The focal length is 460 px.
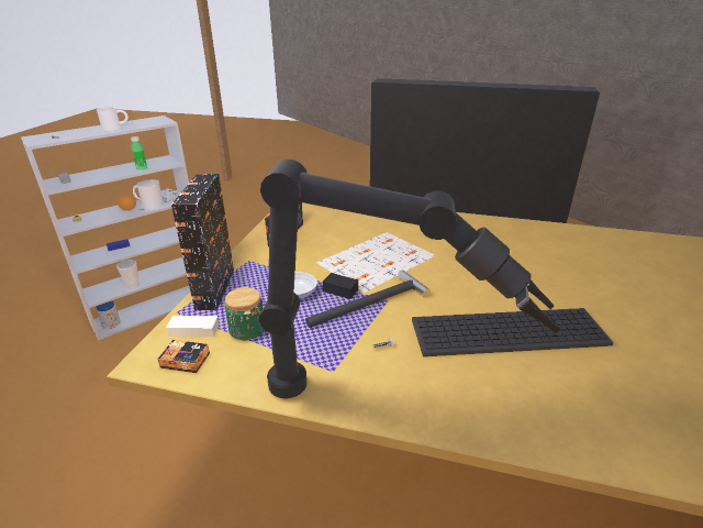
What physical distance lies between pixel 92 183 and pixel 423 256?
1.345 m

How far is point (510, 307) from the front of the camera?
1.177 m

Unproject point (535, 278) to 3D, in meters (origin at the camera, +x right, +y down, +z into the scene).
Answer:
(0.513, 0.041, 1.291)

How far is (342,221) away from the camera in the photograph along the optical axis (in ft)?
5.288

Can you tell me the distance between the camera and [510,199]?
204.7 cm

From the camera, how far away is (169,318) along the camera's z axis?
3.757 feet

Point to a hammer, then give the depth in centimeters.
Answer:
(370,299), 117.2 centimeters

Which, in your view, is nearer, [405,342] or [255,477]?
[405,342]

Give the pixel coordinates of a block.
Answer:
(192,326)

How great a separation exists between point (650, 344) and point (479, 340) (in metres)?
0.391

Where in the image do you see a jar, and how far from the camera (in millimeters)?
[244,312], 1029 millimeters

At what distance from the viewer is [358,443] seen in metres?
1.622

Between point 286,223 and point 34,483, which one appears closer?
point 286,223

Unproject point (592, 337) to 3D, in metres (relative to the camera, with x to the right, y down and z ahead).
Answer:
(0.547, 0.166, 1.050)

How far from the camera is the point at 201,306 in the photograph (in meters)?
1.165

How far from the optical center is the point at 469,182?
205.5cm

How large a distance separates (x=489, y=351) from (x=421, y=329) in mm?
157

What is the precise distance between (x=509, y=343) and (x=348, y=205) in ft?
1.775

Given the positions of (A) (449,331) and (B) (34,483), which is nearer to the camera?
(A) (449,331)

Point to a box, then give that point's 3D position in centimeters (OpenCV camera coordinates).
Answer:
[183, 355], at (-35.7, 19.5, 98.7)

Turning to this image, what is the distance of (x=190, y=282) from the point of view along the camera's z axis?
112.8cm
